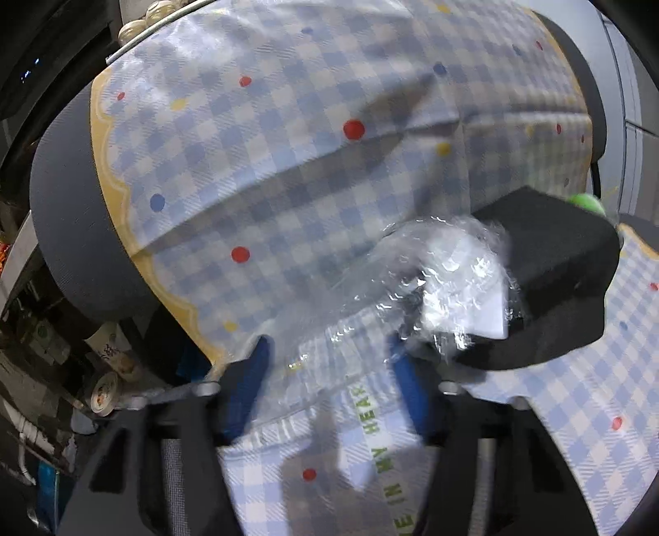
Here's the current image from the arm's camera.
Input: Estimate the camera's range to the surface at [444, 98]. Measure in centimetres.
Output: It's roughly 14.3cm from the lens.
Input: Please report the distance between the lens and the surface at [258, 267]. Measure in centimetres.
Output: The camera is 20.7cm from the surface at [258, 267].
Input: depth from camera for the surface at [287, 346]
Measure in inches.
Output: About 9.2in.
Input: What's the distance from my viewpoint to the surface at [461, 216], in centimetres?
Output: Approximately 19.8cm.
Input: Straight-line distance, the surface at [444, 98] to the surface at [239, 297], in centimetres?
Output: ~24.1cm
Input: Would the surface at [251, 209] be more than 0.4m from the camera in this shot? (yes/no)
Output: no
